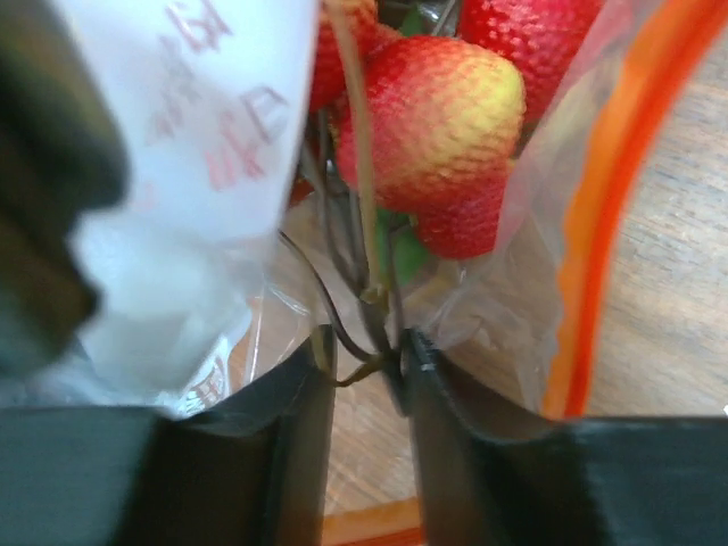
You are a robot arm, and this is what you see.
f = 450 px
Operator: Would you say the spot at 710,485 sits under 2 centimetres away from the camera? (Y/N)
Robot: N
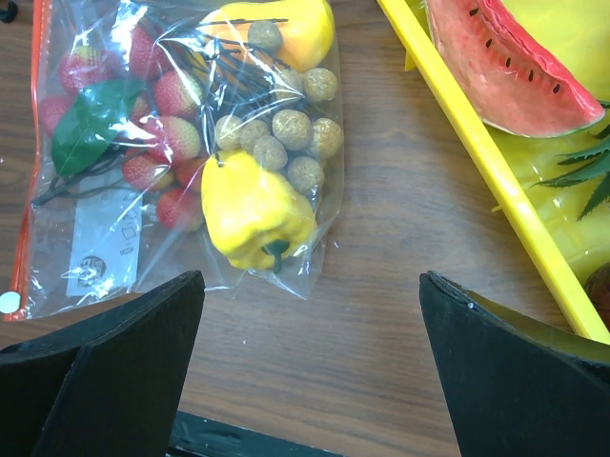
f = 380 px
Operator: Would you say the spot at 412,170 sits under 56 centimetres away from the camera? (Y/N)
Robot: Y
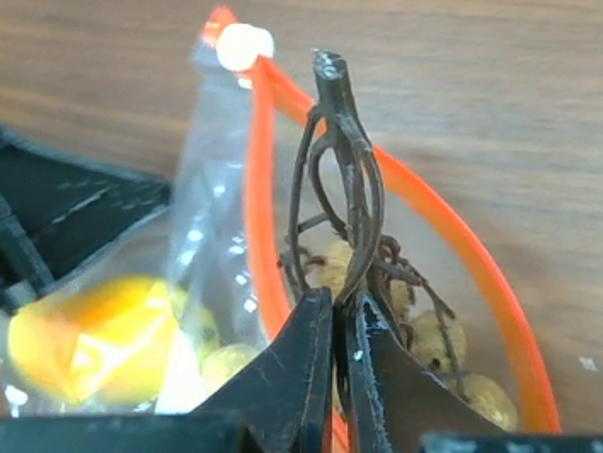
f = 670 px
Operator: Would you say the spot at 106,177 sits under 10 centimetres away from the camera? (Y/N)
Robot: N
